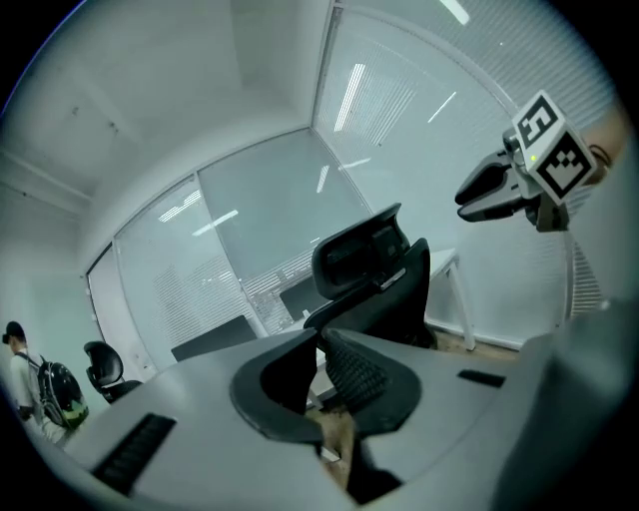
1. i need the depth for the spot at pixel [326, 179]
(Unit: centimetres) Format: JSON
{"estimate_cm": 130.5}
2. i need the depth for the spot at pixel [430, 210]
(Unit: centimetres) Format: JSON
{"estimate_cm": 78.8}
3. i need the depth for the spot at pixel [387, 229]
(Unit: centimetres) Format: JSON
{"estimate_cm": 39.2}
